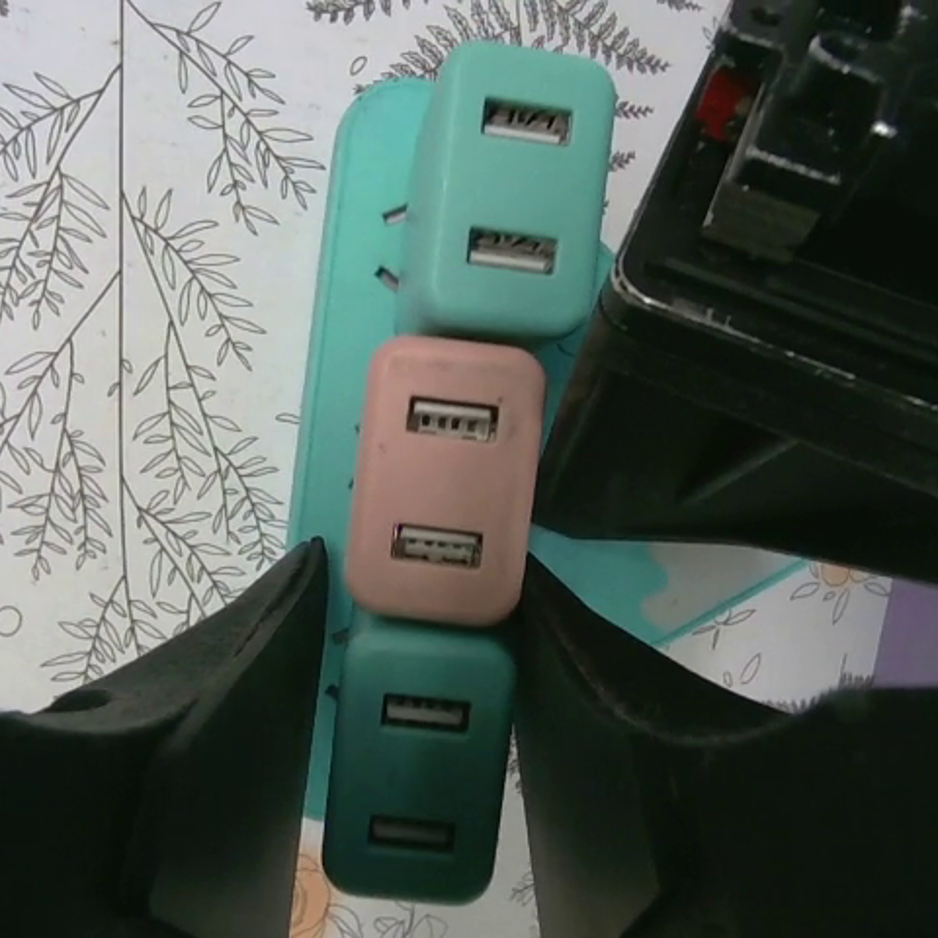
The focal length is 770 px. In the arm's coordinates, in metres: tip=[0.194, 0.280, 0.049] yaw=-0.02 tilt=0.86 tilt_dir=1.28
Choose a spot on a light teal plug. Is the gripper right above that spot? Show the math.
Light teal plug: at (507, 186)
Spot straight below the gripper: (413, 564)
Gap right in the picture ≈ 0.002 m
Gap up in the picture ≈ 0.060 m
Picture right, in the arm's axes = (cos(yaw), sin(yaw)) = (cos(-0.02), sin(-0.02)) = (1.000, -0.020)
Picture up, in the arm's axes = (-sin(yaw), cos(yaw)) = (0.020, 1.000)
Move = gap right × picture right + gap up × picture up = 0.002 × (1.000, -0.020) + 0.060 × (0.020, 1.000) = (0.003, 0.060) m
New position = tip + move = (0.194, 0.280) + (0.003, 0.060) = (0.197, 0.340) m
Distance to move = √(0.003² + 0.060²) = 0.060 m
Lined up (within 0.02 m)? 0.060 ≥ 0.02, so no
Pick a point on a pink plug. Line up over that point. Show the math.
Pink plug: at (444, 479)
Spot straight below the gripper: (413, 564)
Gap right in the picture ≈ -0.005 m (measured parallel to the ground, though from here the point appears right of the landing spot)
Gap up in the picture ≈ 0.019 m
Picture right, in the arm's axes = (cos(yaw), sin(yaw)) = (cos(-0.02), sin(-0.02)) = (1.000, -0.020)
Picture up, in the arm's axes = (-sin(yaw), cos(yaw)) = (0.020, 1.000)
Move = gap right × picture right + gap up × picture up = -0.005 × (1.000, -0.020) + 0.019 × (0.020, 1.000) = (-0.005, 0.019) m
New position = tip + move = (0.194, 0.280) + (-0.005, 0.019) = (0.189, 0.299) m
Distance to move = √((-0.005)² + 0.019²) = 0.01965 m
Lined up already (within 0.02 m)? 0.01965 < 0.02, so yes
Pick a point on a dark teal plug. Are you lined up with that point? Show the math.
Dark teal plug: at (415, 772)
Spot straight below the gripper: (413, 564)
Gap right in the picture ≈ -0.009 m
Gap up in the picture ≈ -0.025 m
Picture right, in the arm's axes = (cos(yaw), sin(yaw)) = (cos(-0.02), sin(-0.02)) = (1.000, -0.020)
Picture up, in the arm's axes = (-sin(yaw), cos(yaw)) = (0.020, 1.000)
Move = gap right × picture right + gap up × picture up = -0.009 × (1.000, -0.020) + (-0.025) × (0.020, 1.000) = (-0.009, -0.025) m
New position = tip + move = (0.194, 0.280) + (-0.009, -0.025) = (0.185, 0.255) m
Distance to move = √((-0.009)² + (-0.025)²) = 0.027 m
Lined up (within 0.02 m)? 0.027 ≥ 0.02, so no
